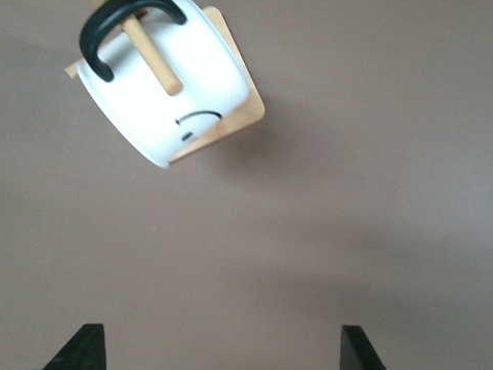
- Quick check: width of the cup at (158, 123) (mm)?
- 88 mm.
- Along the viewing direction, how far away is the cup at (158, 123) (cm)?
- 26.2 cm.
